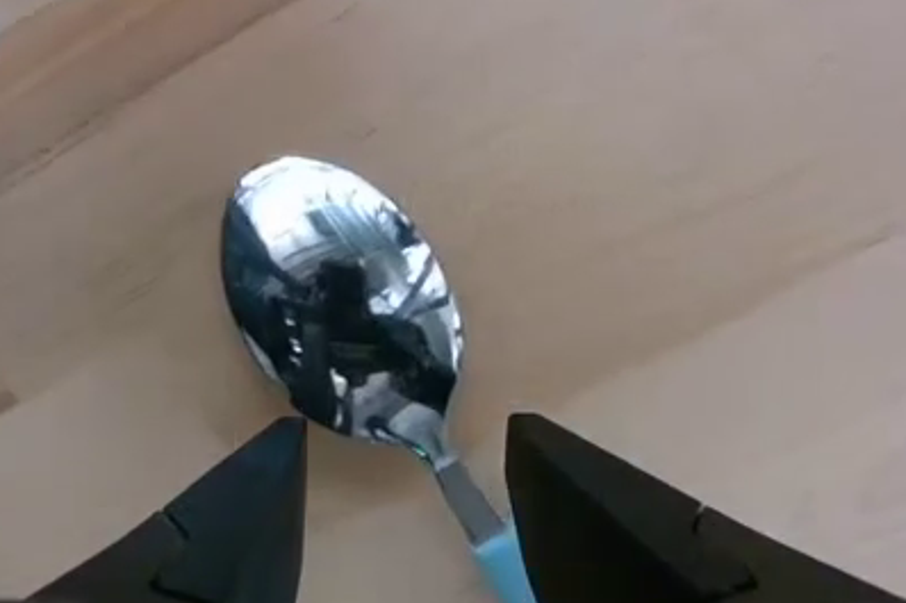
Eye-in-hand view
Operator: For alignment with the spoon, is a left correction of the hand required? (yes/no)
Robot: yes
Operator: How far are the pincers' tips from the light-blue handle?
Robot: 1.1 inches
